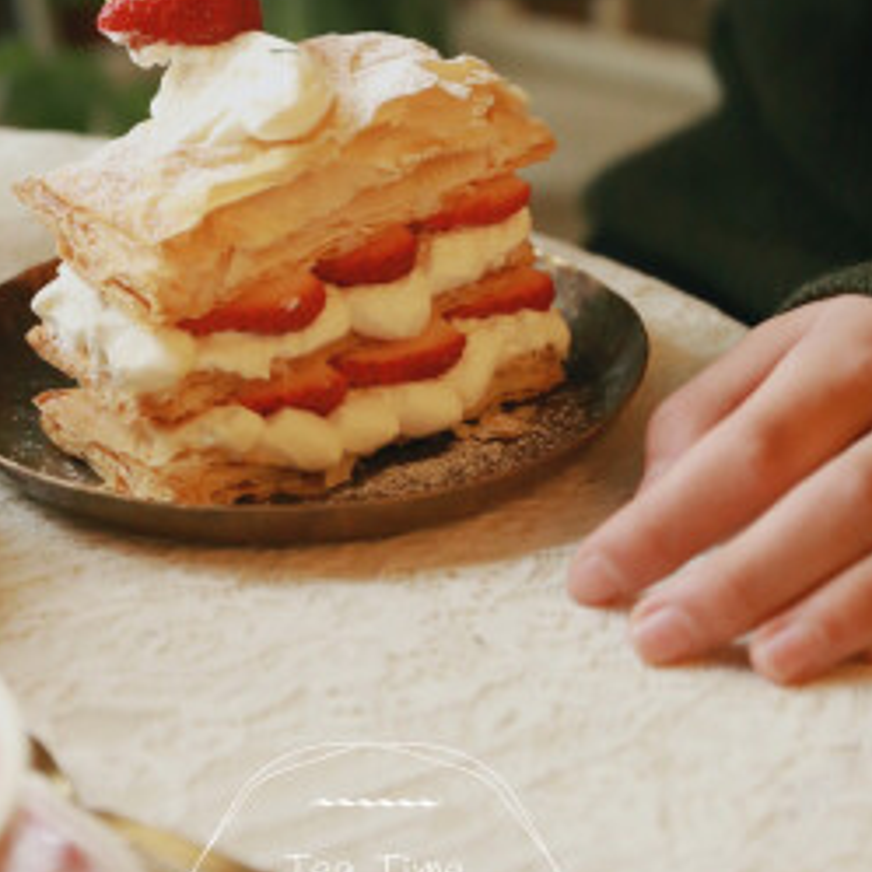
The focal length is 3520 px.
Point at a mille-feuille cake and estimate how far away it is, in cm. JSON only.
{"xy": [285, 250], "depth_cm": 80.2}
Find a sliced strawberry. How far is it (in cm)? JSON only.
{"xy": [187, 1], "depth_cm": 82.4}
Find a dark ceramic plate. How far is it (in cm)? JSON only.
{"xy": [355, 506], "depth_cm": 77.9}
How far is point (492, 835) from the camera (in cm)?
68.5
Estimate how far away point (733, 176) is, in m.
1.15
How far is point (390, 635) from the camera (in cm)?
75.2
